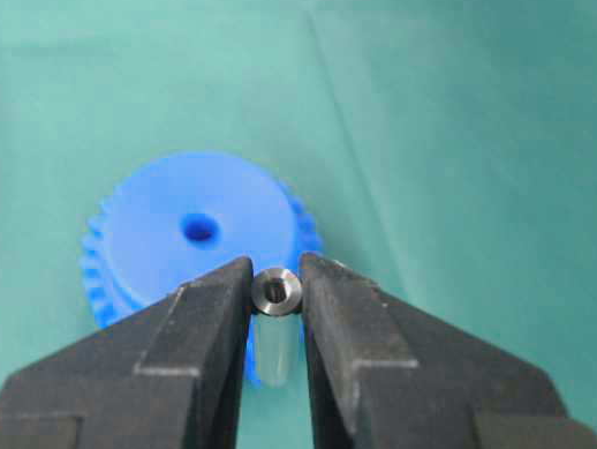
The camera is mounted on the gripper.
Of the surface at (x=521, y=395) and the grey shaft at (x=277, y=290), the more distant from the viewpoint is the grey shaft at (x=277, y=290).
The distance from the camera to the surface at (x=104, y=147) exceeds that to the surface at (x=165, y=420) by 25.4 cm.
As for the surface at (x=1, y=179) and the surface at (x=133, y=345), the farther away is the surface at (x=1, y=179).
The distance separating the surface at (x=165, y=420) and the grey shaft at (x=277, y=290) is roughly 8.3 cm.
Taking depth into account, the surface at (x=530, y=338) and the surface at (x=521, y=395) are 21.6 cm apart.
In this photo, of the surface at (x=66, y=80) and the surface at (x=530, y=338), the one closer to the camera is the surface at (x=530, y=338).
